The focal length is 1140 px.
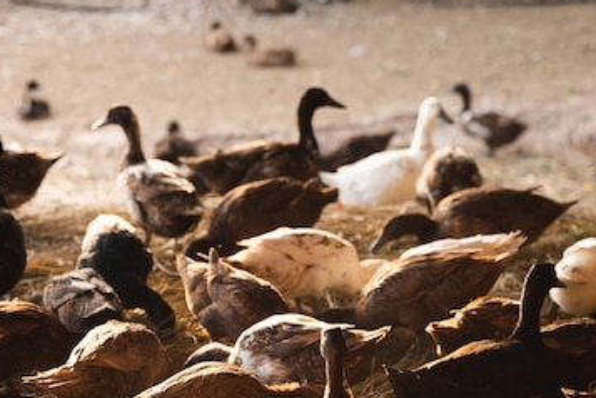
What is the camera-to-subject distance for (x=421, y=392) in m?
3.49

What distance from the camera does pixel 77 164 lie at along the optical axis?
855cm

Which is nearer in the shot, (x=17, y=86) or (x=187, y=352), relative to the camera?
(x=187, y=352)

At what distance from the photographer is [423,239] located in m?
5.22

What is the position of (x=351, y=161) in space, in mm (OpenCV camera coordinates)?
(347, -244, 7444)

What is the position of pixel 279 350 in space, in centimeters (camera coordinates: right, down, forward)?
(-6, 50, 372)

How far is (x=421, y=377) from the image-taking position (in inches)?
138

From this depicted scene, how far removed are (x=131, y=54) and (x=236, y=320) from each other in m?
7.58

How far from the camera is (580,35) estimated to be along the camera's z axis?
11.1m

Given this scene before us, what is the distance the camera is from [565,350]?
12.5 ft

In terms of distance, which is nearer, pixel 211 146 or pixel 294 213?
pixel 294 213

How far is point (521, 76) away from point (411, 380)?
694 cm

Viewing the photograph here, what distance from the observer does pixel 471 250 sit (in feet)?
14.5

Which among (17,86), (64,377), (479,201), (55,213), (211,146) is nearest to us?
(64,377)

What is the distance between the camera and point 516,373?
3618 mm

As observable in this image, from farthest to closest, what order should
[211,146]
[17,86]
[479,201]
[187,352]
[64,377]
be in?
[17,86]
[211,146]
[479,201]
[187,352]
[64,377]

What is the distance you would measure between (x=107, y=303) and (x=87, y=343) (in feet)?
1.66

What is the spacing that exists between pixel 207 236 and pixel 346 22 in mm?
7358

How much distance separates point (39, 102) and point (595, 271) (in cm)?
602

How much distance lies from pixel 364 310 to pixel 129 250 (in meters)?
1.12

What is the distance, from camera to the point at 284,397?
3522 millimetres

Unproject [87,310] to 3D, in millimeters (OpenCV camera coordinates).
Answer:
(-773, 408, 4166)

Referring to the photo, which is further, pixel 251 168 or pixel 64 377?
pixel 251 168
